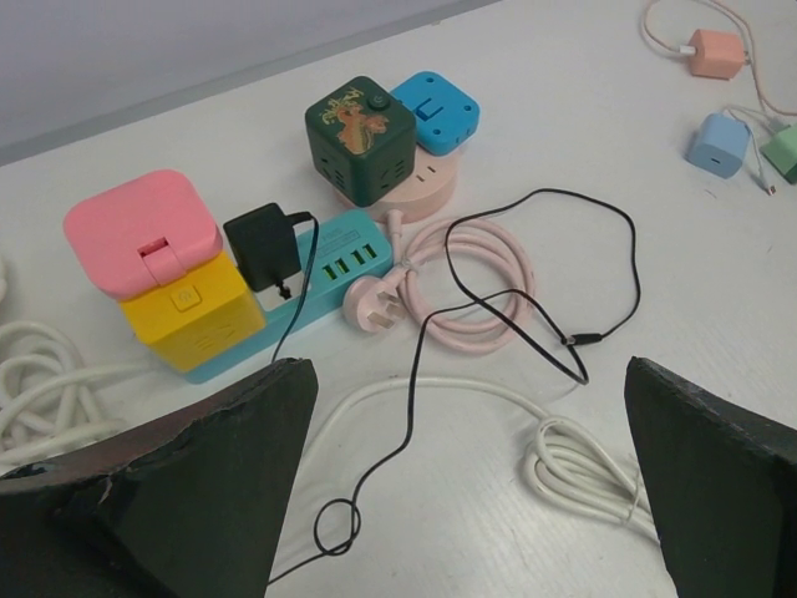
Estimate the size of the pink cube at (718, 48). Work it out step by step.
Physical span ≈ 4.4 cm
Endpoints: (715, 78), (720, 32)
Span in the image = √((720 - 715)² + (78 - 32)²) = 46 px
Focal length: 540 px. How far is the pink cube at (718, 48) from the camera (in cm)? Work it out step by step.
Distance from the camera = focal length × physical span / span in the image = 540 × 4.4 / 46 = 51.7 cm
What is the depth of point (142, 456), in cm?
7.9
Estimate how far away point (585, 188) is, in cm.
47.4
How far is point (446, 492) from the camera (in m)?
0.34
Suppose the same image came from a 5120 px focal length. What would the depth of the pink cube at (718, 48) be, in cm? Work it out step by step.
Distance from the camera = focal length × physical span / span in the image = 5120 × 4.4 / 46 = 489.7 cm
